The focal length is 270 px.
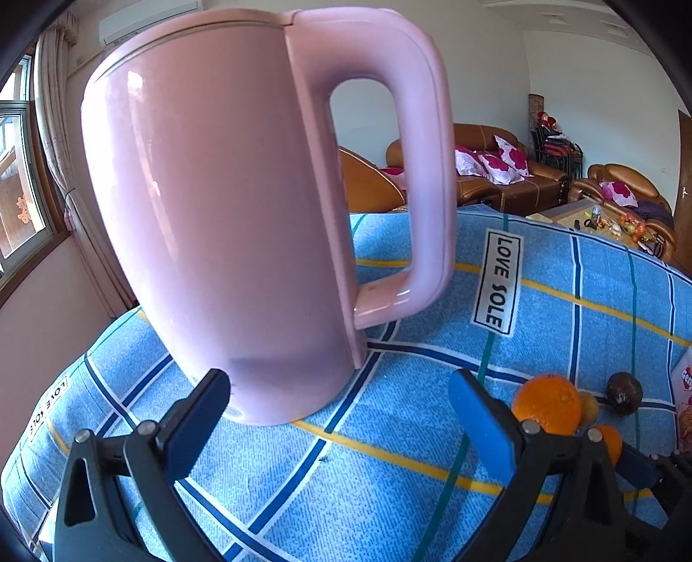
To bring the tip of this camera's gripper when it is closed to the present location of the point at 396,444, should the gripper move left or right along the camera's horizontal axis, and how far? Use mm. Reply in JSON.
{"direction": "right", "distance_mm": 32}

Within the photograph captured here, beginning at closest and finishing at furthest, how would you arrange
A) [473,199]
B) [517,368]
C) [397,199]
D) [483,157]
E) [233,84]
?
[233,84], [517,368], [397,199], [473,199], [483,157]

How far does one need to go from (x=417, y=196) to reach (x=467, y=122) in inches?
121.36

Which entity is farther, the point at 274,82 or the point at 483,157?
the point at 483,157

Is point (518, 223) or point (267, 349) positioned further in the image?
point (518, 223)

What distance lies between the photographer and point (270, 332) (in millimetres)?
117

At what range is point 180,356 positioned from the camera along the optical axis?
4.77 inches

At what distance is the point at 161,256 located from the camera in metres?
0.08

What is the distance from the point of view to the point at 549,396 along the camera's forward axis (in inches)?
3.88

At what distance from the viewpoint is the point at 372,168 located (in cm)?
86.3

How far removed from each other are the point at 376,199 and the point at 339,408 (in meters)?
0.76

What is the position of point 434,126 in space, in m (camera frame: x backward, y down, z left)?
(-0.084, -0.066, -0.038)

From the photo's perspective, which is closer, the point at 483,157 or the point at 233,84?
the point at 233,84

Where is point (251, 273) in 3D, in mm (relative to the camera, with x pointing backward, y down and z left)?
(-100, -9, 34)

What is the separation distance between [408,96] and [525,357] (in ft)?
0.59

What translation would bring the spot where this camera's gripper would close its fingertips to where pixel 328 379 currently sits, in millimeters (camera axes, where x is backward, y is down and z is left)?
(-24, 16, 6)

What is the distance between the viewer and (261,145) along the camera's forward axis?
0.08 metres

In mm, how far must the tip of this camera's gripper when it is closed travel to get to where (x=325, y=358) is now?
18

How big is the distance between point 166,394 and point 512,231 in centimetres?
32.8

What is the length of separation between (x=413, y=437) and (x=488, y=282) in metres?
0.13

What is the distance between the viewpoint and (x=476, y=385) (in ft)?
0.30

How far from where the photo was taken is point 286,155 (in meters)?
0.09

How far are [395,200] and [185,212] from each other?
2.688 ft

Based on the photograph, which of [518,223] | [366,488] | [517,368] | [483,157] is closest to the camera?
[366,488]

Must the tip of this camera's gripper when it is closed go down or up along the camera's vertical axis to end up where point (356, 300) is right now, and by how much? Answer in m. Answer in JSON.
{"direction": "up", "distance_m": 0.032}

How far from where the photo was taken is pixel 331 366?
0.15m

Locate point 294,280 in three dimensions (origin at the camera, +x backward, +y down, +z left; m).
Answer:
(-0.113, -0.006, 0.019)
